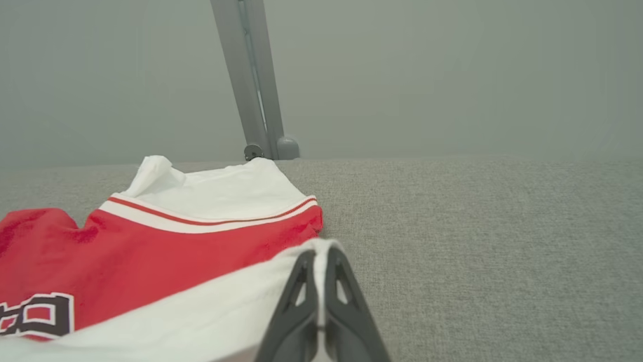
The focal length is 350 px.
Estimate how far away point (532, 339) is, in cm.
16.1
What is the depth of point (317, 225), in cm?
22.2
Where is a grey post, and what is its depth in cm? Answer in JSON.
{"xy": [249, 66], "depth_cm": 56.0}
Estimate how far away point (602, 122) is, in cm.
54.2
